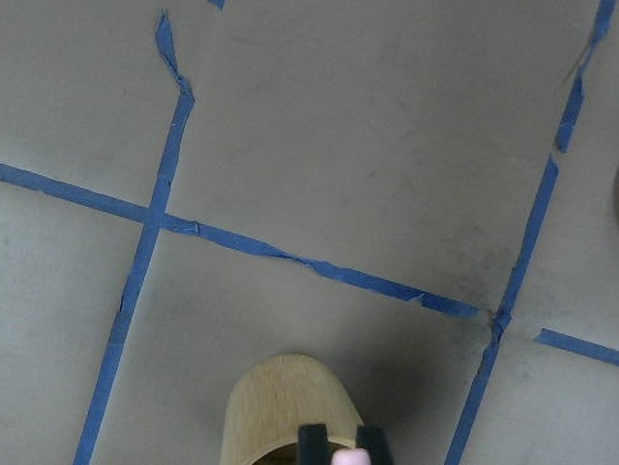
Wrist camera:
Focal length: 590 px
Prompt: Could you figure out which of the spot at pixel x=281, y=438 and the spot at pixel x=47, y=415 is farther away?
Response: the spot at pixel x=47, y=415

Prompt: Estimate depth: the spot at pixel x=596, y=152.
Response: 39.0 cm

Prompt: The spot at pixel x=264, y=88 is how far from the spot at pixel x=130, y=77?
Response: 8.1 cm

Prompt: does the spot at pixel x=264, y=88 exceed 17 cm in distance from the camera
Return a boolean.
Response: true

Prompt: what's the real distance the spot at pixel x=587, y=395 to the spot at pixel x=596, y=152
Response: 16.5 cm

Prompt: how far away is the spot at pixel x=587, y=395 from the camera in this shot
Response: 40.4 cm

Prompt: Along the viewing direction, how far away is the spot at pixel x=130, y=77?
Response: 35.9 cm

